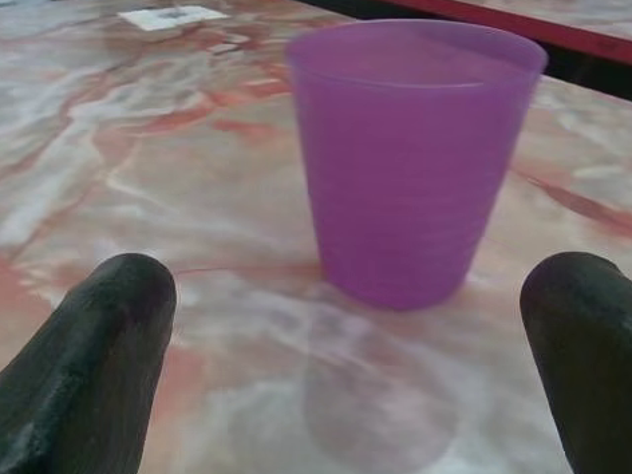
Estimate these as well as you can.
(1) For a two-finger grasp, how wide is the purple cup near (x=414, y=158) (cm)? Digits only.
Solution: 6
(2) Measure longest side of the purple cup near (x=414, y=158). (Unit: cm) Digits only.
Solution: 9
